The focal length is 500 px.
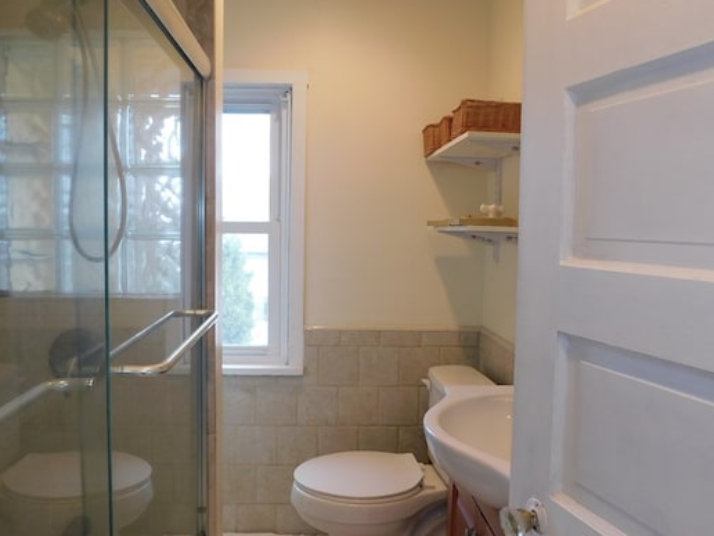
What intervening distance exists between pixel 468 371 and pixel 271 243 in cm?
102

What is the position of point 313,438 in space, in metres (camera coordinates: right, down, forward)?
(-0.20, 0.76, 2.22)

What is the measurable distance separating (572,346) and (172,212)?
97cm

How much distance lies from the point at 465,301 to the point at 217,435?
1.25m

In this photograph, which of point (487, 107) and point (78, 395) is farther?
point (487, 107)

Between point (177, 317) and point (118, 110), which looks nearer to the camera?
point (118, 110)

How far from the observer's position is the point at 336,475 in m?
1.85

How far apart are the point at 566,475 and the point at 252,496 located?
1792 mm

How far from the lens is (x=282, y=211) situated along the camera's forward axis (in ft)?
7.37

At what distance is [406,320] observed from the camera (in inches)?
88.5

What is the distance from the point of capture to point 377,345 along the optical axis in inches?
87.8

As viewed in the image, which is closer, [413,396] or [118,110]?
[118,110]

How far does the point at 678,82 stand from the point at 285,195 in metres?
1.78

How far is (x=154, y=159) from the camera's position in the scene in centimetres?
115

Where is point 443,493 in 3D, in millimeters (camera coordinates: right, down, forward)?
(309, 814, 1831)

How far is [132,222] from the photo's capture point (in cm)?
106

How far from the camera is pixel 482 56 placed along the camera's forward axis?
2.18m

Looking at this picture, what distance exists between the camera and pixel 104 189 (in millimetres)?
943

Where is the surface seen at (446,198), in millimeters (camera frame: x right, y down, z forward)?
(391, -306, 2215)

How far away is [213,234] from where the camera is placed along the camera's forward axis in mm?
1418

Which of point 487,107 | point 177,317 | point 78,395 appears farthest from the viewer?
point 487,107

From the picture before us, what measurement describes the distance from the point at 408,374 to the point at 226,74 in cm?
153

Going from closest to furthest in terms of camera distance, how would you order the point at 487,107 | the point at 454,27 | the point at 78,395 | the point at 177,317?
the point at 78,395 < the point at 177,317 < the point at 487,107 < the point at 454,27
